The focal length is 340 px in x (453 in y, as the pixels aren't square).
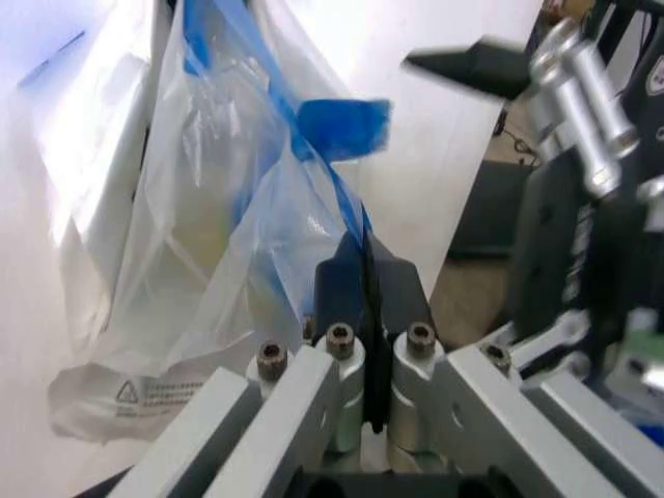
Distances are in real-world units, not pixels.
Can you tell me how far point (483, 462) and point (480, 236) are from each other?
1.034m

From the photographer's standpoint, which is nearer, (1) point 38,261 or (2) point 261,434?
(2) point 261,434

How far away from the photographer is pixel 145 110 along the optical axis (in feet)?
0.765

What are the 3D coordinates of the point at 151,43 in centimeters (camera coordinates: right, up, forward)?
(-12.1, 10.5, 22.4)

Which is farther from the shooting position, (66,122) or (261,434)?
(66,122)

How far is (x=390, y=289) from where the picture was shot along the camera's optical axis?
10.7 cm

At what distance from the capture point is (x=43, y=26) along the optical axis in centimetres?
22.5

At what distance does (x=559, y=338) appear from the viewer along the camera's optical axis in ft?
0.494

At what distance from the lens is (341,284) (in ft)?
0.363

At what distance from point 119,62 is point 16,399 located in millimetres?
301

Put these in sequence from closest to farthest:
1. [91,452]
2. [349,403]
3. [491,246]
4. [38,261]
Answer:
[349,403] < [38,261] < [91,452] < [491,246]

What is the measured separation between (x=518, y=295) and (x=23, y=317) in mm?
402

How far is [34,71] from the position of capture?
233 mm

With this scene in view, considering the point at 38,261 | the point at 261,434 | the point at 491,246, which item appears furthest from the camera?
the point at 491,246

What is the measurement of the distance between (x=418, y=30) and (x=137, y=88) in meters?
0.313

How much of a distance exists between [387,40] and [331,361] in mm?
366

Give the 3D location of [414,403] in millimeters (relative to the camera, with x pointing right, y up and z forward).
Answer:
(22, -29, 87)

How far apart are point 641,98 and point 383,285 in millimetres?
676

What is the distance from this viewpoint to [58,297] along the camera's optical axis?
12.35 inches

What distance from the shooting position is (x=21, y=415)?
351 mm

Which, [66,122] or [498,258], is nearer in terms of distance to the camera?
[66,122]

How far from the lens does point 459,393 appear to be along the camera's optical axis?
0.074 meters

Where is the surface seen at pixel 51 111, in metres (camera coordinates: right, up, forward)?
(-0.180, 0.067, 0.214)
